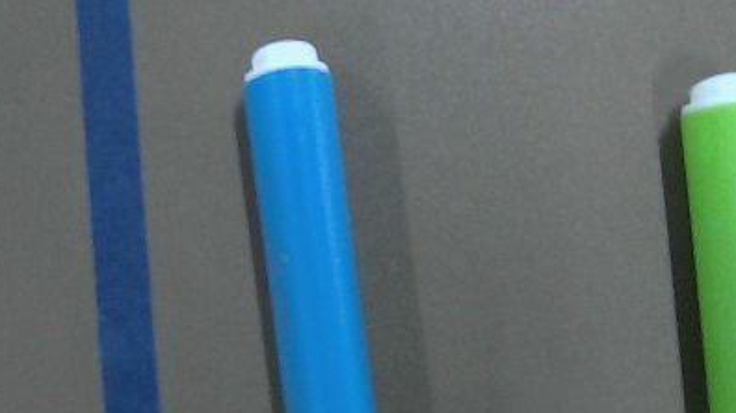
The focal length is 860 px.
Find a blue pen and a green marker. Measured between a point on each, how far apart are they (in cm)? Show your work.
Blue pen: pixel (290, 88), depth ~ 14.7 cm
Green marker: pixel (729, 119), depth ~ 14.8 cm
Offset in the image plane ~ 7.6 cm
Depth offset = 14.8 - 14.7 = 0.1 cm
Total distance = sqrt(offset in the image plane**2 + depth offset**2) = sqrt(7.6**2 + 0.1**2) = 7.6 cm
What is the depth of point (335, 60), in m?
0.161
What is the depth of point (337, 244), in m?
0.146
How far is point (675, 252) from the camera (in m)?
0.159
